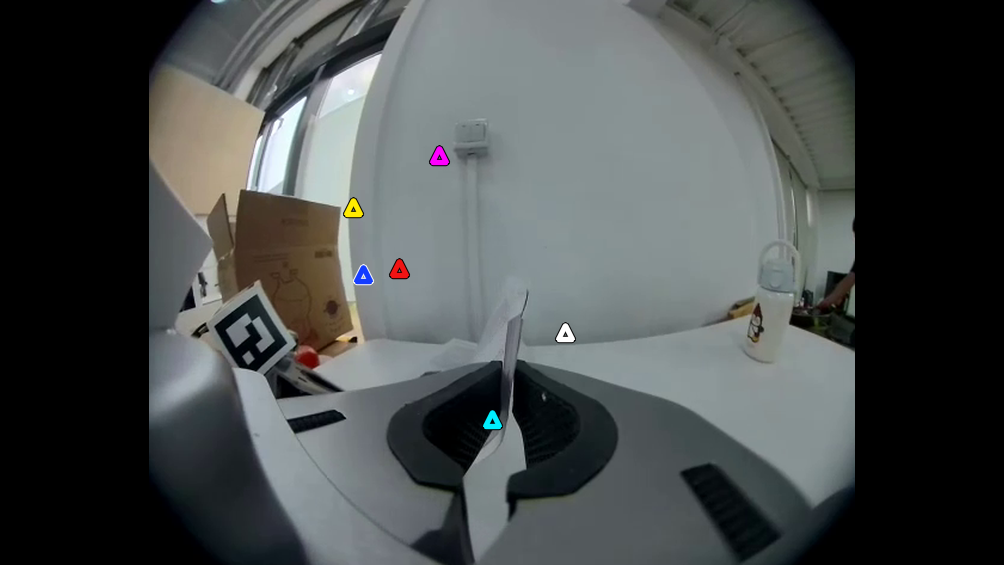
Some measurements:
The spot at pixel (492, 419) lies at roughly 0.089 m from the camera.
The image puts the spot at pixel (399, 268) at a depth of 0.457 m.
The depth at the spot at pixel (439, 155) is 0.402 m.
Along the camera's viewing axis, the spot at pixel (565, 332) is 0.476 m out.
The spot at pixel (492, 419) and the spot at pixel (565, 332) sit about 0.431 m from each other.
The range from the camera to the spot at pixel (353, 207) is 0.409 m.
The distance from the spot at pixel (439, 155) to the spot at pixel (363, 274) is 0.389 m.
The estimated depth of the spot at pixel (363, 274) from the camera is 0.445 m.
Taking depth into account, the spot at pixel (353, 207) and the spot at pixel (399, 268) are 0.230 m apart.
